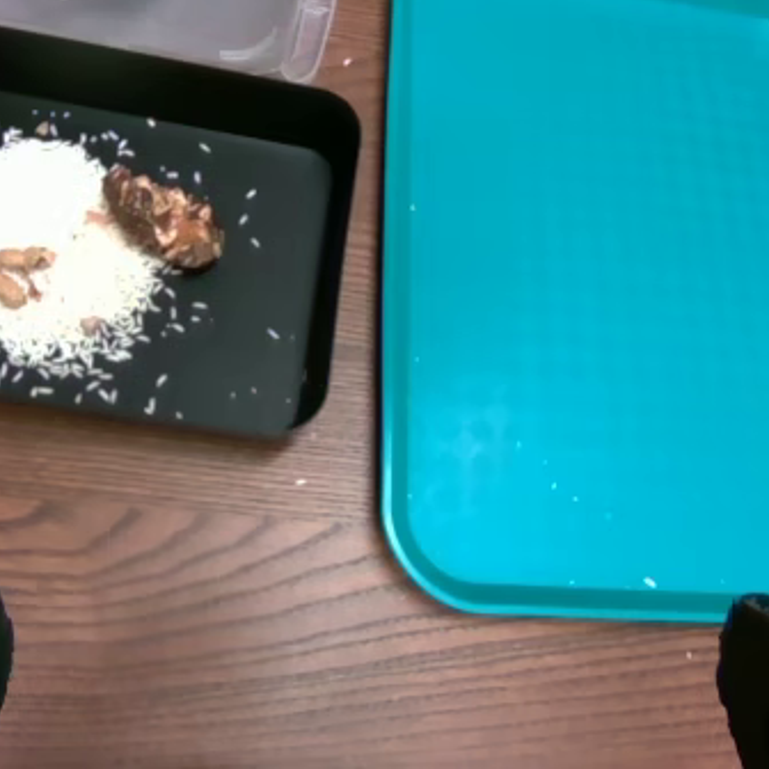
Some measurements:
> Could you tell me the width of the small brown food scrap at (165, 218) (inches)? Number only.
1.4
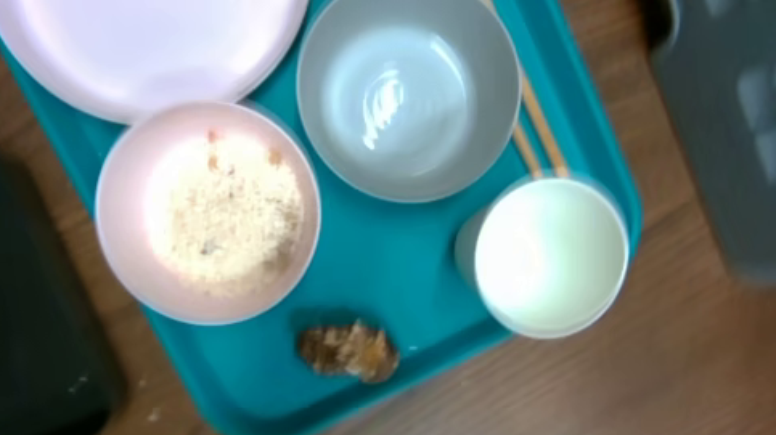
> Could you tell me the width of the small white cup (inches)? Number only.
3.0
